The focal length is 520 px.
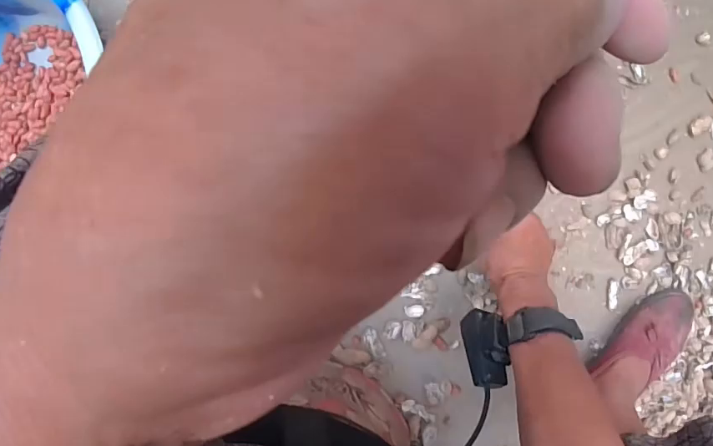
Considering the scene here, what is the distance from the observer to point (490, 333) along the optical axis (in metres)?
0.416

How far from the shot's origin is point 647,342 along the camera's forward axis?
496mm

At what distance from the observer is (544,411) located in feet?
1.086

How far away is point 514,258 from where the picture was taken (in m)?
0.439

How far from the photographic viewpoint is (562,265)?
549mm

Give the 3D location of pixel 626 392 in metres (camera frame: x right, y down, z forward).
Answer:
(0.289, 0.174, 0.472)

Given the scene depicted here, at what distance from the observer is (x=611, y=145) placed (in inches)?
2.70

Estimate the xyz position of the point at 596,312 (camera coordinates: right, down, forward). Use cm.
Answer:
(28.5, 10.1, 55.5)

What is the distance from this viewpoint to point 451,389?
0.569 metres

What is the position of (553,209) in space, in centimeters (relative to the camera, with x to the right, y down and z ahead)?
(21.9, -1.9, 54.4)

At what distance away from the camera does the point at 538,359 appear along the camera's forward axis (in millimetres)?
368

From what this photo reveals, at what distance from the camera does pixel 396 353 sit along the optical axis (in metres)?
0.563
